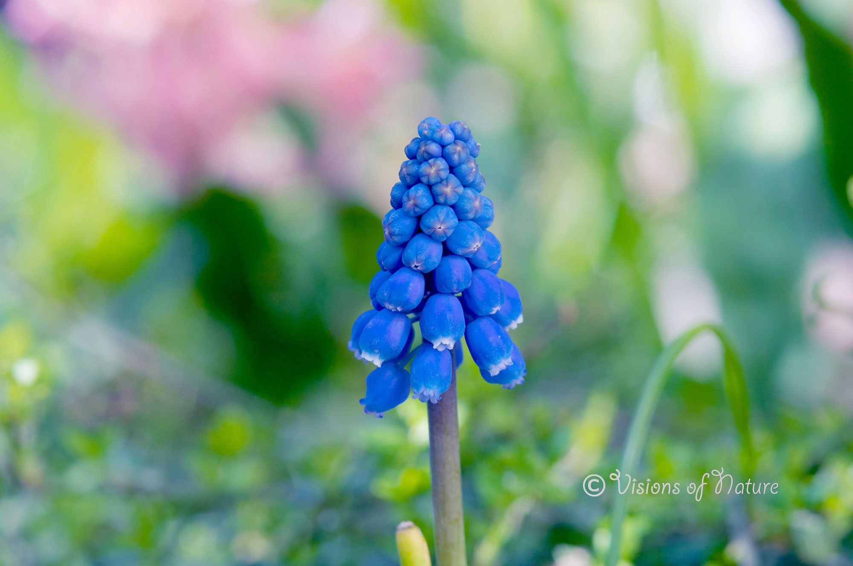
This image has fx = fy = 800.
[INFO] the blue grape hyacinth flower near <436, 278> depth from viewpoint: 3.5 inches
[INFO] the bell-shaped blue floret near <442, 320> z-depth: 3.4 inches
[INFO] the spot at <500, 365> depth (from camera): 3.4 inches
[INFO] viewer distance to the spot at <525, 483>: 4.3 inches
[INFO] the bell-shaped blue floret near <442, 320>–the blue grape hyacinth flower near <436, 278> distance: 0.2 inches
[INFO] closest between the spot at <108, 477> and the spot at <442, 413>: the spot at <442, 413>
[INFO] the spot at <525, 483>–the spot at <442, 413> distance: 1.2 inches
